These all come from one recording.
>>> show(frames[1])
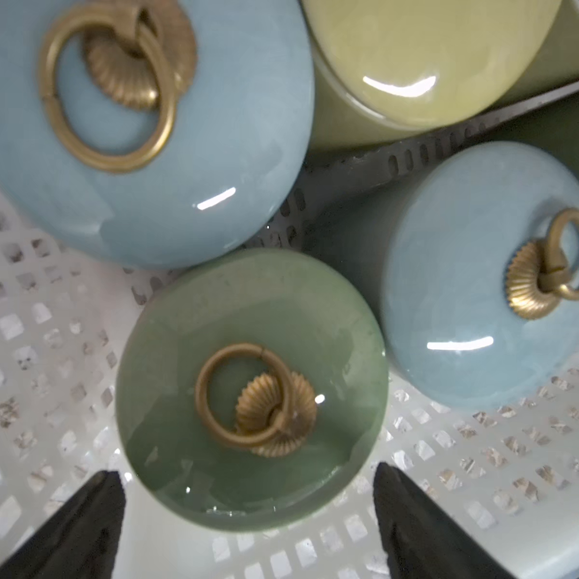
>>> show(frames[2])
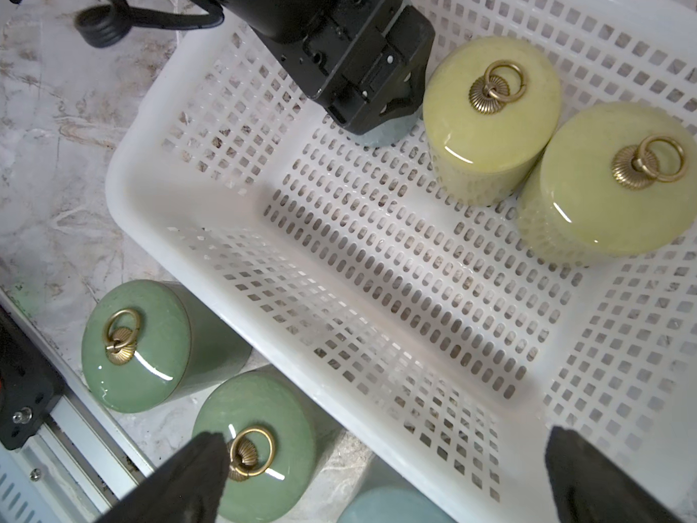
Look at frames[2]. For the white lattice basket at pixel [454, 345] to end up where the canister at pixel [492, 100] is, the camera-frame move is 6 mm right, 148 mm up and 79 mm back.
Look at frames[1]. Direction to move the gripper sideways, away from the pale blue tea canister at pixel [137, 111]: right.
